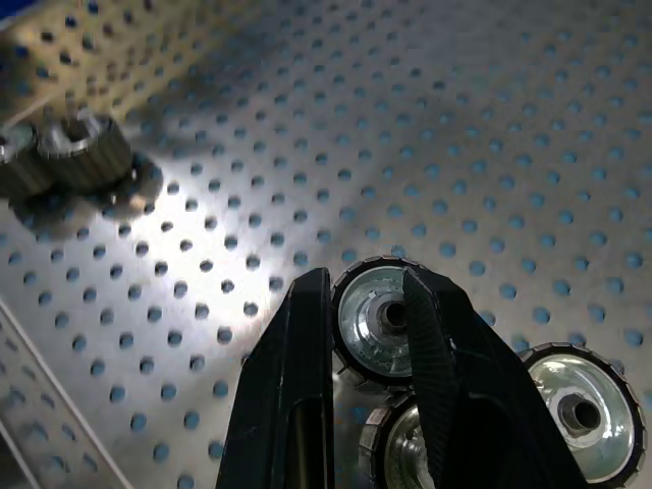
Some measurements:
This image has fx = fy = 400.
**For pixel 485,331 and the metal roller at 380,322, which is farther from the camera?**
metal roller at 380,322

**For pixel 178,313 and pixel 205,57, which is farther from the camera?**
pixel 205,57

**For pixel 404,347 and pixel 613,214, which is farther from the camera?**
pixel 613,214

